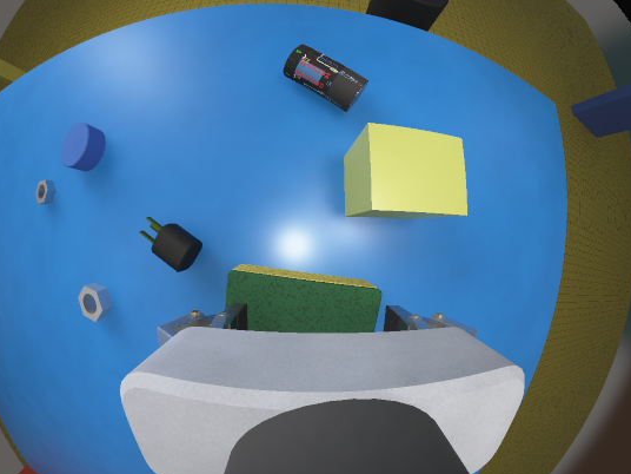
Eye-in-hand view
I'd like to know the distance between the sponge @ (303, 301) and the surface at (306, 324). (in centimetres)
1.7 centimetres.
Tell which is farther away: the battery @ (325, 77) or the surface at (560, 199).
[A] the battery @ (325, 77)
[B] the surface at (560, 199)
[B]
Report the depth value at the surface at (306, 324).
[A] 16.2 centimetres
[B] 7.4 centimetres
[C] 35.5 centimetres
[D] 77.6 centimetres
[A]
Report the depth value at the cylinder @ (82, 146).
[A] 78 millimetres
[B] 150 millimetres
[B]
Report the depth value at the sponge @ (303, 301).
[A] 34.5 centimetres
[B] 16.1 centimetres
[B]
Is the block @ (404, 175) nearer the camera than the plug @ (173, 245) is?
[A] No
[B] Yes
[B]
